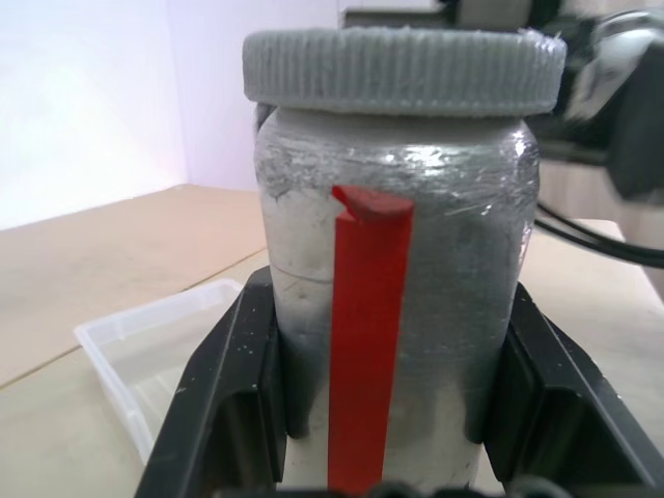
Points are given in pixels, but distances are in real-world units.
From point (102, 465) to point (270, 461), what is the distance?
0.171 metres

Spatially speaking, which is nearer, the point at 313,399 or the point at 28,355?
the point at 313,399

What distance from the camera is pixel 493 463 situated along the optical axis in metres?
0.070

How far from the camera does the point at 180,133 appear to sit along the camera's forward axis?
811 mm

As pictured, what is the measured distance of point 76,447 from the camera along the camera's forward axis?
198 millimetres

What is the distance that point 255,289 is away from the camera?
77 millimetres

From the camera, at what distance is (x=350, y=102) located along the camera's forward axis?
0.056 metres

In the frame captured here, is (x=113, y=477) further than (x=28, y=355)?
No

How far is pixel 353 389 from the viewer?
0.063m

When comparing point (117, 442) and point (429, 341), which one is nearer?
point (429, 341)

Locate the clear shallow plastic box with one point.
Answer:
(156,358)

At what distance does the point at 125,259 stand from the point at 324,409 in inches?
17.25

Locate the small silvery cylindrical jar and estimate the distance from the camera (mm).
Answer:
(399, 311), 58 mm

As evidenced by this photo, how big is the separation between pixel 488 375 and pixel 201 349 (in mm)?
47

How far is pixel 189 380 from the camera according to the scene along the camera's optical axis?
61mm

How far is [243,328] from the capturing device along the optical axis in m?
0.068

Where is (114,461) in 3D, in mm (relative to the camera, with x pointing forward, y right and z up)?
(190, -103, -100)

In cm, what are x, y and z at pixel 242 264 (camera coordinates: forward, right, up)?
(43.1, -9.5, -1.5)

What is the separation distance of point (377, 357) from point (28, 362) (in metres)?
0.297
